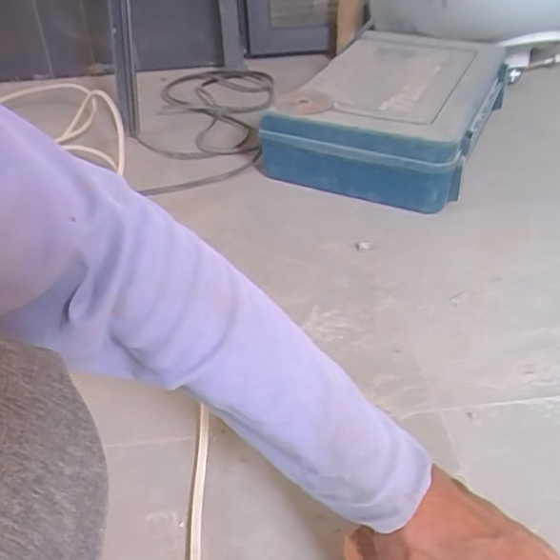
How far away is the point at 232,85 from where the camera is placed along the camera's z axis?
1.20m

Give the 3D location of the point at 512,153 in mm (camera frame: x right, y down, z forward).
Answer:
(405, -219, 945)

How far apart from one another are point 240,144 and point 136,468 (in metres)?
0.67

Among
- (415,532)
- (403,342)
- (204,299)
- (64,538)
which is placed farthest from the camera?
(403,342)

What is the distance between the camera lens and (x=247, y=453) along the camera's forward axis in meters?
0.52

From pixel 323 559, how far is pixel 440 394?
0.21m

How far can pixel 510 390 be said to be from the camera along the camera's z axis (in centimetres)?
56.1

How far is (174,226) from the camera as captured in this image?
28.2 centimetres

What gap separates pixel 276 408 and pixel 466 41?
3.259 ft

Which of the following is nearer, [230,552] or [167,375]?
[167,375]

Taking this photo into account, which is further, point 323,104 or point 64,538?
point 323,104

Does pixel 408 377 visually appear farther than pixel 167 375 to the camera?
Yes

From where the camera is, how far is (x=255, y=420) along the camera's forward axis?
307mm

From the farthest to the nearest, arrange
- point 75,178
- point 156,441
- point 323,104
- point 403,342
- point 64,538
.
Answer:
1. point 323,104
2. point 403,342
3. point 156,441
4. point 75,178
5. point 64,538

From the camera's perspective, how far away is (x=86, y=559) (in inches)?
6.10

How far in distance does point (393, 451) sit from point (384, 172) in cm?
54.0

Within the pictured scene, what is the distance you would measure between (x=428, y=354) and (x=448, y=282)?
5.17 inches

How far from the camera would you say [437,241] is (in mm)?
768

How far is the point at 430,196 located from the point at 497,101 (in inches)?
14.19

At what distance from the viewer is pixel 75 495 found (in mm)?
152

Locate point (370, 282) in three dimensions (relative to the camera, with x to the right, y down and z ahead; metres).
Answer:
(0.117, 0.003, 0.700)

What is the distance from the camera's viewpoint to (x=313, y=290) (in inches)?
27.34

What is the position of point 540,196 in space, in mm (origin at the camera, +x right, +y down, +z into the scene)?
(403, -129, 842)
